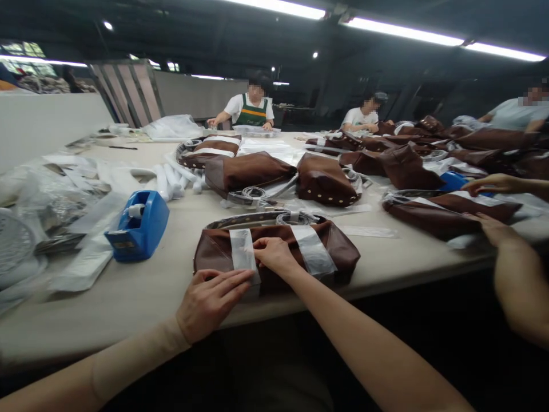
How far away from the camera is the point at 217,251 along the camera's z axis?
361mm

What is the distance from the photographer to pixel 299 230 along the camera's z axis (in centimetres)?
42.7

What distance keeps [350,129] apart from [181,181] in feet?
6.67

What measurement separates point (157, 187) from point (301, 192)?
48.2 cm

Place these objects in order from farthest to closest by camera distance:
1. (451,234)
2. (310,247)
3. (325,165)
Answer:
(325,165) → (451,234) → (310,247)

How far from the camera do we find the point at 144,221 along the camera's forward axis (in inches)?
15.71

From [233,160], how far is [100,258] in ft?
1.64

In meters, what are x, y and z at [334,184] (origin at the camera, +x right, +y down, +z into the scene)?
(0.192, -0.094, 0.607)

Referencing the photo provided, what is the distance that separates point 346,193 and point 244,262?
1.453 ft

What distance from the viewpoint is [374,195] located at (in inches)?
30.96

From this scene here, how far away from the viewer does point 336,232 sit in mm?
446

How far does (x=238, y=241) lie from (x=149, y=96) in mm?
2111

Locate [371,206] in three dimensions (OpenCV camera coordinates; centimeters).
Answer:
(35.9, 0.0, 70.6)

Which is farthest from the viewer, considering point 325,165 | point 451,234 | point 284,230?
point 325,165

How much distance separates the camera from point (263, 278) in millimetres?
336

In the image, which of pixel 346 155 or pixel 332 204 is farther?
pixel 346 155

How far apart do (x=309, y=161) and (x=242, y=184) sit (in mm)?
293

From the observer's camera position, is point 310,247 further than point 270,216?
No

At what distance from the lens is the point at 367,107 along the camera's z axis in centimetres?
209.2

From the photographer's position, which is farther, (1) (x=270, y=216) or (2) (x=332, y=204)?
(2) (x=332, y=204)

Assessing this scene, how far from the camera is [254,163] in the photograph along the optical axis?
2.115ft

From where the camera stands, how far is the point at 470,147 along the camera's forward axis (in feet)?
3.86

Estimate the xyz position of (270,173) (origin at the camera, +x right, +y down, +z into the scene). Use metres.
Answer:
(-0.015, -0.153, 0.651)
